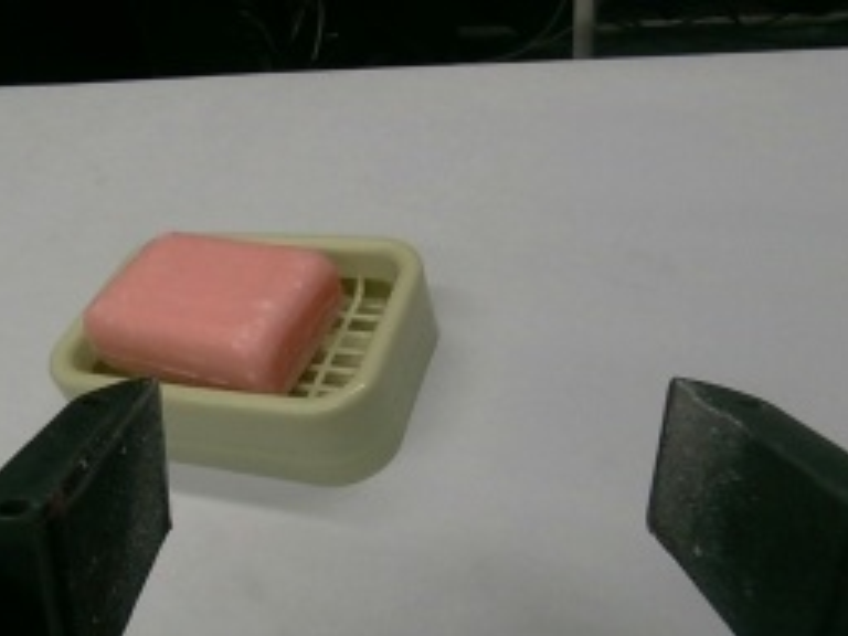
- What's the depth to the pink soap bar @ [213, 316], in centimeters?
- 22.6 centimeters
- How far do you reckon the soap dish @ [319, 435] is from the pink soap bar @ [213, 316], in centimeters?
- 5.2 centimeters
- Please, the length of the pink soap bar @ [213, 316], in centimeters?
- 8.0 centimeters
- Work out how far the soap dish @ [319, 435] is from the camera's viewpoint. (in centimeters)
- 21.2 centimeters
